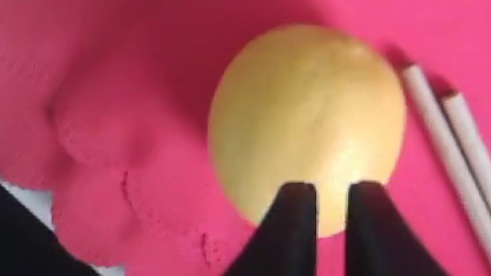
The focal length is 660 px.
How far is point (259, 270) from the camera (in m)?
0.085
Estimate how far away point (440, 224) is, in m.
0.229
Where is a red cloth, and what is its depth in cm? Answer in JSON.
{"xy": [86, 47], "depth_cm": 22.5}
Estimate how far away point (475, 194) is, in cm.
22.3
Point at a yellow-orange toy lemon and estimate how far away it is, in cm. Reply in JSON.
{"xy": [308, 106], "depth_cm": 17.3}
